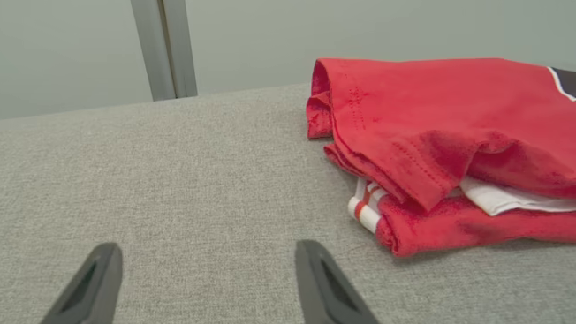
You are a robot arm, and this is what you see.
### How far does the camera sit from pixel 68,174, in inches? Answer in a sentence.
Relative to the camera, pixel 68,174 sits at a depth of 10.9 in.

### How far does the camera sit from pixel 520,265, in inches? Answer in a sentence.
Relative to the camera, pixel 520,265 sits at a depth of 8.5 in.

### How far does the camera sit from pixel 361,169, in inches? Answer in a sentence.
Relative to the camera, pixel 361,169 sits at a depth of 9.2 in.

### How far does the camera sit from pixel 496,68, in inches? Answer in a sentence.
Relative to the camera, pixel 496,68 sits at a depth of 12.9 in.

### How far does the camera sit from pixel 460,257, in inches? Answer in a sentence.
Relative to the camera, pixel 460,257 sits at a depth of 8.6 in.

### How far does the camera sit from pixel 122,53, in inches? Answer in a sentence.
Relative to the camera, pixel 122,53 sits at a depth of 26.0 in.

